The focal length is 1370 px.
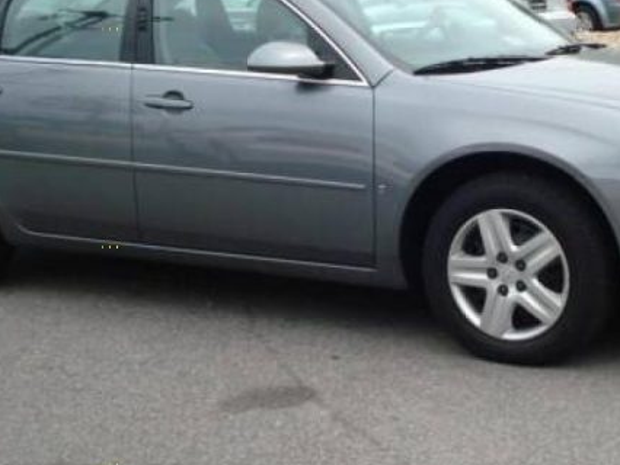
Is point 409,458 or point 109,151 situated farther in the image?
point 109,151

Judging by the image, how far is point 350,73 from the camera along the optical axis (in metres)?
5.36

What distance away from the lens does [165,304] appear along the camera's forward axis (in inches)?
246

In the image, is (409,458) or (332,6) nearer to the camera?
(409,458)

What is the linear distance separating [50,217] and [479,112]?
85.3 inches

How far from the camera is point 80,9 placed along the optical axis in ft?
20.4

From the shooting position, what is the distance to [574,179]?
4870 mm

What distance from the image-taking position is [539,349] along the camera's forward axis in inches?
195

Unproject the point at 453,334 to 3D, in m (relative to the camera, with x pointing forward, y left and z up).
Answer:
(5.19, -0.54, -0.39)

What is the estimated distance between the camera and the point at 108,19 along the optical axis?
20.0ft

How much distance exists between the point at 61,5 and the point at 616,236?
2.85 metres

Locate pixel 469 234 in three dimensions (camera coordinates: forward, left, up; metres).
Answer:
(5.08, -0.59, -0.01)

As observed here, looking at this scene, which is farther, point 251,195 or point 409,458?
point 251,195

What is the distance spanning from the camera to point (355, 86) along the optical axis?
5327mm

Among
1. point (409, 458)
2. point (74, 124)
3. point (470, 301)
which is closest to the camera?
point (409, 458)

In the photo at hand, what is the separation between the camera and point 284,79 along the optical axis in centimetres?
550

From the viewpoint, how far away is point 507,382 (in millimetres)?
4881

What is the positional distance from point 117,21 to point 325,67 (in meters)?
1.16

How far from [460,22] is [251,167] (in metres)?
1.14

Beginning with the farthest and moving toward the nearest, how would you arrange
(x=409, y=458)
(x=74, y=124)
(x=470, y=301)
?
1. (x=74, y=124)
2. (x=470, y=301)
3. (x=409, y=458)

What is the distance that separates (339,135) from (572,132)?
93 centimetres

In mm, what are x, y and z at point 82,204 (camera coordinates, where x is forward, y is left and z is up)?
(6087, 995, 126)

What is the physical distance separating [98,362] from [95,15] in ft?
5.40
